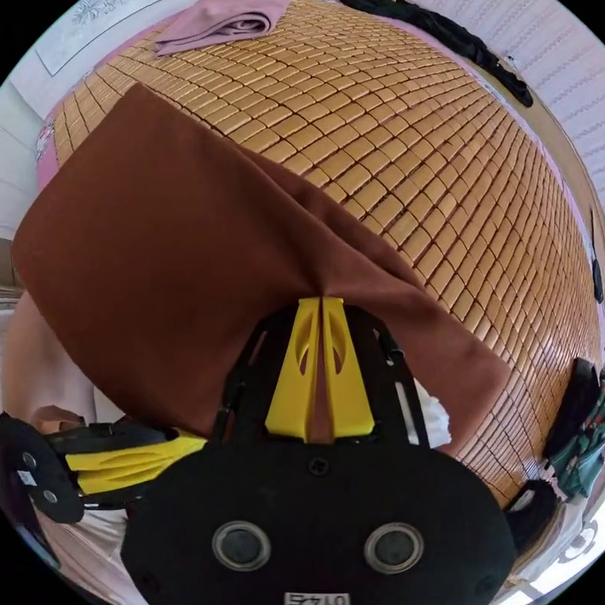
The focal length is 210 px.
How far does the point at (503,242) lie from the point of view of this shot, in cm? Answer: 21.7 cm
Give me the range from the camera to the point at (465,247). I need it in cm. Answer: 21.0 cm
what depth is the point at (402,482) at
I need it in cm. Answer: 3.7 cm
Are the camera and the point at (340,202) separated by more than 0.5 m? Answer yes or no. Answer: no
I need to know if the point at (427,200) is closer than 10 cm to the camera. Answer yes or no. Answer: no
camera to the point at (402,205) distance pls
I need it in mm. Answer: 200 mm
